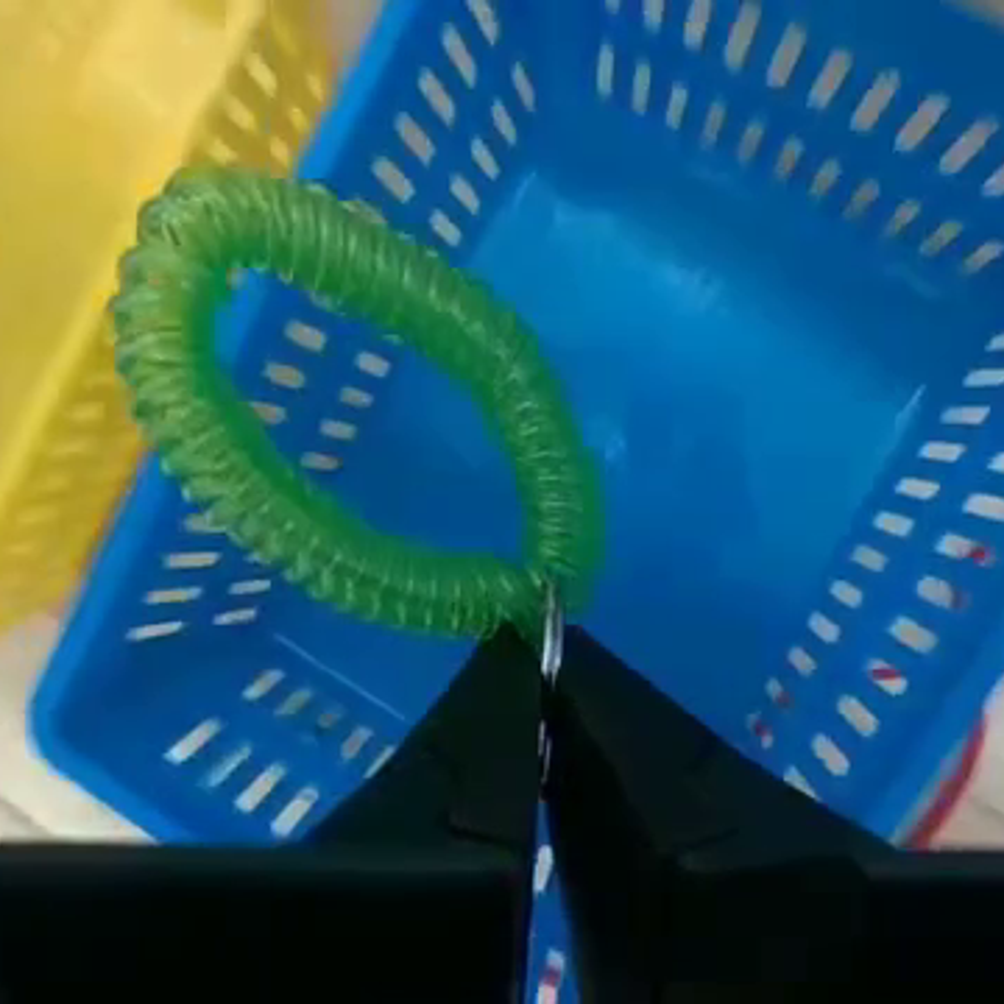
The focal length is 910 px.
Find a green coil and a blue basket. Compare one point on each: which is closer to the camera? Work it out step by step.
Green coil: at (230, 221), depth ≈ 9.7 cm
Blue basket: at (885, 260), depth ≈ 15.8 cm
Depths: 9.7 < 15.8
Closer to the camera: green coil
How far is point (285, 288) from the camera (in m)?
0.13
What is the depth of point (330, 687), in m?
0.18
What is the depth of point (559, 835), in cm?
8.8
